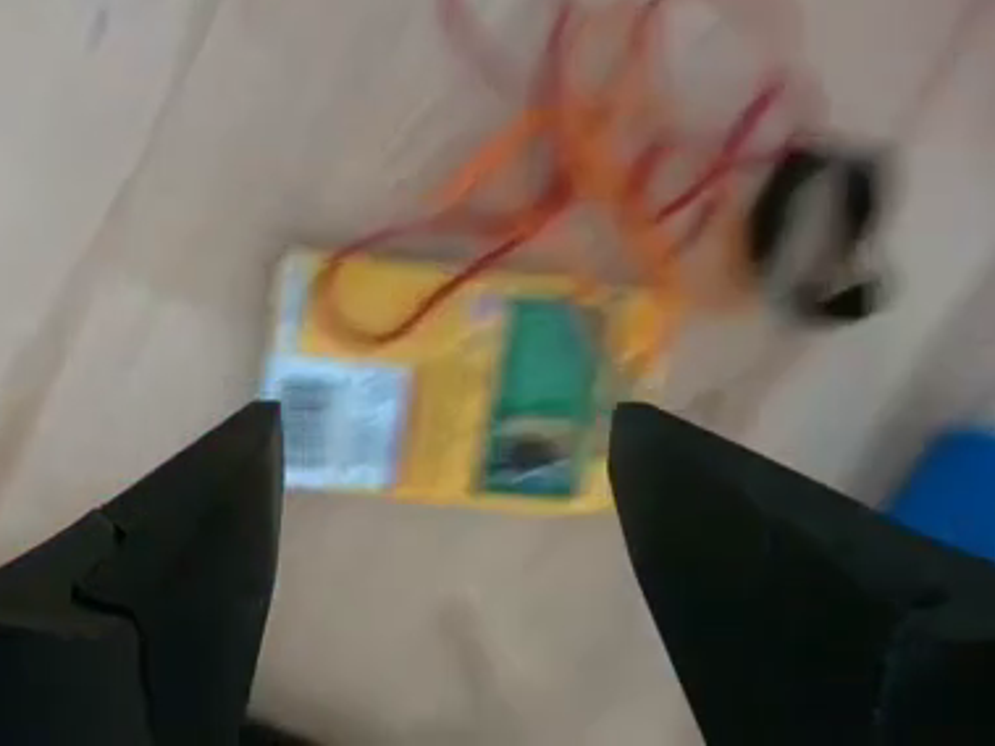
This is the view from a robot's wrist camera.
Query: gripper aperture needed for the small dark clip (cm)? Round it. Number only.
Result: 4
